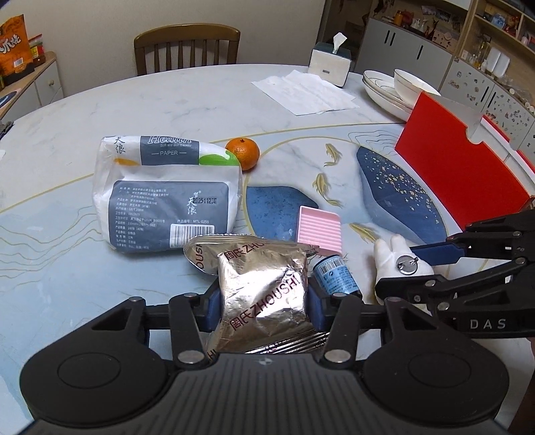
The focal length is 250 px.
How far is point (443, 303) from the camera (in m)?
0.103
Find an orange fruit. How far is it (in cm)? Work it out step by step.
Position in the image: (246, 150)
Edges: (234, 138), (255, 164)
Size in the image = √((255 − 234)² + (164 − 138)²) = 33 px
Physical size ≈ 3.5 cm
Distance = focal length × physical size ÷ size in the image = 250 × 3.5 ÷ 33 = 26.5 cm
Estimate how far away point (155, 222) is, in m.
0.171
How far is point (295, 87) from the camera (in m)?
0.426
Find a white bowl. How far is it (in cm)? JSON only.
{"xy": [409, 86], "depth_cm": 37.1}
